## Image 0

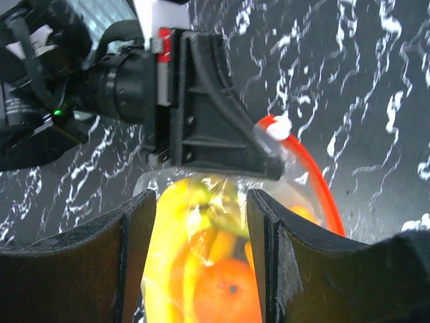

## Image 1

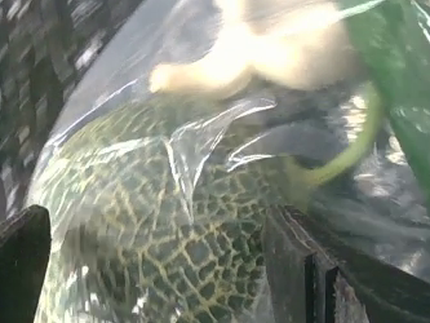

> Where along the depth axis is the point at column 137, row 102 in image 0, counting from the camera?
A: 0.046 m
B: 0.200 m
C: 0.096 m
B
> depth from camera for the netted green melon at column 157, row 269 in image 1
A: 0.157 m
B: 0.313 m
A
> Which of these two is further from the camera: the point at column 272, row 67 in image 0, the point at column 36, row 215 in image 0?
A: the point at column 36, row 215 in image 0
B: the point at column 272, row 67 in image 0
A
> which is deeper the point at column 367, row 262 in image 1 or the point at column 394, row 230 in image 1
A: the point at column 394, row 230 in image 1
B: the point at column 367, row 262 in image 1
A
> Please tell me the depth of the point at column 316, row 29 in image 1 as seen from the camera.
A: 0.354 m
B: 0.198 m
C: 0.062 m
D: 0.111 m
B
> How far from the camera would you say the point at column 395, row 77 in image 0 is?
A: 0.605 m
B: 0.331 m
B
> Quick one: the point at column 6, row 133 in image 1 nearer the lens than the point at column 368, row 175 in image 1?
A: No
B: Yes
A
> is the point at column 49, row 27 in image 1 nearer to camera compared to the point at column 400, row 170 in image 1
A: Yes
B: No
B
